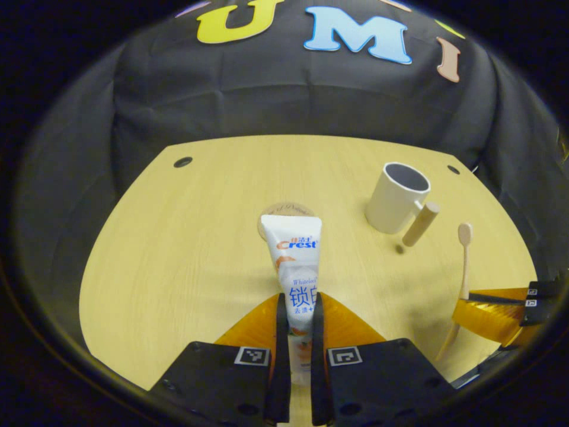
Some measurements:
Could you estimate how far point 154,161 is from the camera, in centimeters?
49.4
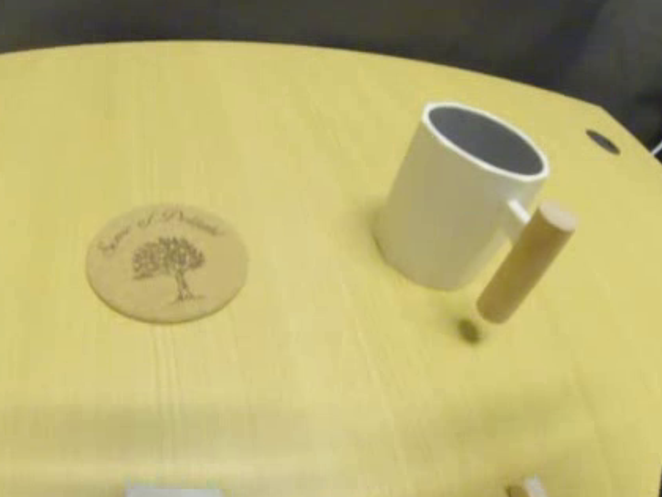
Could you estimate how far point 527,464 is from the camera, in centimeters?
22.5
